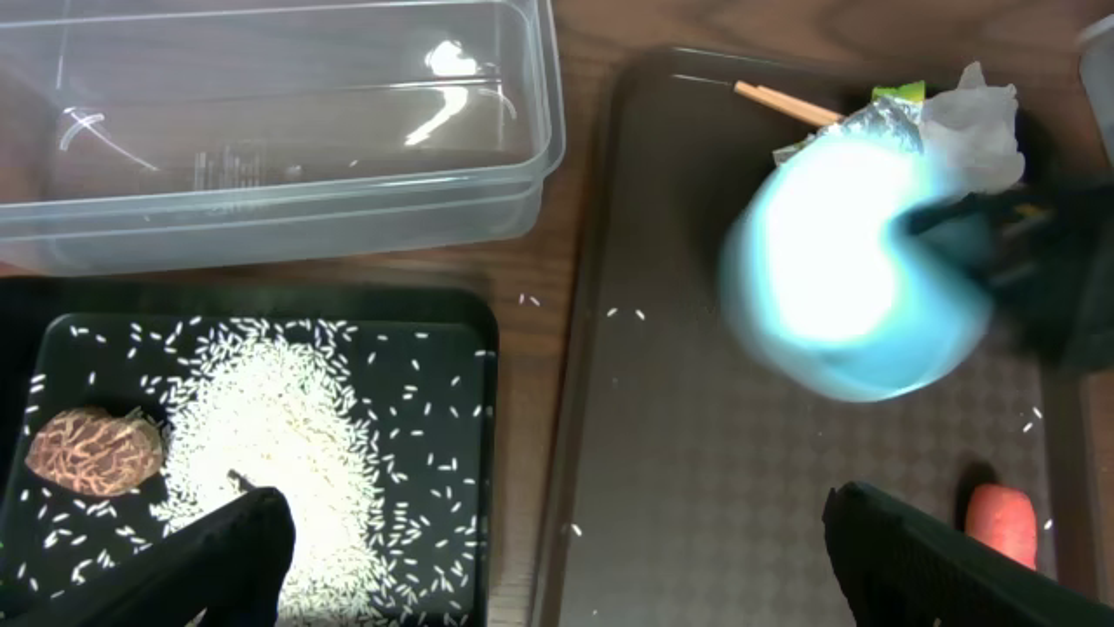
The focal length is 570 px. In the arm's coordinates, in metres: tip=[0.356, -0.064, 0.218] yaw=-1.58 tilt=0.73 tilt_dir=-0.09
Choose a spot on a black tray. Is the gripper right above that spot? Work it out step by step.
Black tray: pixel (47, 305)
Where the gripper would land: (529, 485)
Gap right in the picture ~ -0.271 m
Gap up in the picture ~ 0.094 m
Picture right, in the arm's axes = (cos(yaw), sin(yaw)) = (cos(-1.58), sin(-1.58)) = (-0.009, -1.000)
Picture up, in the arm's axes = (-sin(yaw), cos(yaw)) = (1.000, -0.009)
Move = gap right * picture right + gap up * picture up = -0.271 * (-0.009, -1.000) + 0.094 * (1.000, -0.009) = (0.096, 0.270) m
Target = tip + move = (0.356, -0.064) + (0.096, 0.270) = (0.452, 0.206) m
Distance to move = sqrt(0.096**2 + 0.270**2) = 0.287 m
Lined up (within 0.02 m)? 0.287 >= 0.02, so no
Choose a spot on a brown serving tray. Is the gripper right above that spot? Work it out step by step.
Brown serving tray: pixel (705, 451)
Where the gripper would land: (529, 485)
Gap right in the picture ~ 0.099 m
Gap up in the picture ~ 0.019 m
Picture right, in the arm's axes = (cos(yaw), sin(yaw)) = (cos(-1.58), sin(-1.58)) = (-0.009, -1.000)
Picture up, in the arm's axes = (-sin(yaw), cos(yaw)) = (1.000, -0.009)
Move = gap right * picture right + gap up * picture up = 0.099 * (-0.009, -1.000) + 0.019 * (1.000, -0.009) = (0.018, -0.099) m
Target = tip + move = (0.356, -0.064) + (0.018, -0.099) = (0.374, -0.163) m
Distance to move = sqrt(0.018**2 + (-0.099)**2) = 0.101 m
Lined up (within 0.02 m)? 0.101 >= 0.02, so no
